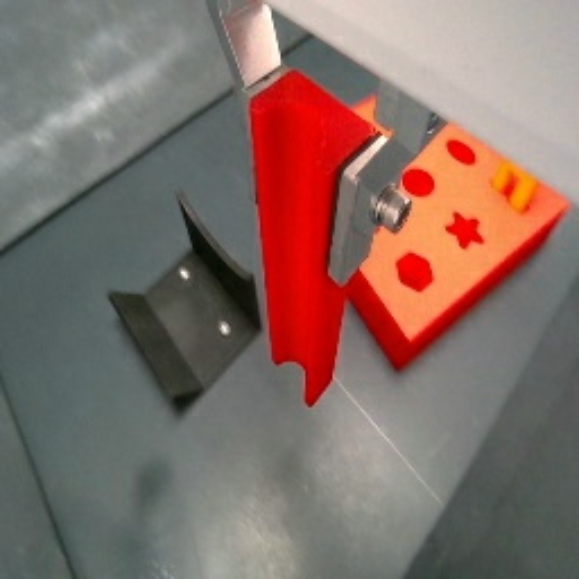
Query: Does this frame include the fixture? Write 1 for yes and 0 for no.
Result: 1
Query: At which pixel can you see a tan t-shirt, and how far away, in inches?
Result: I don't see the tan t-shirt anywhere in the frame.
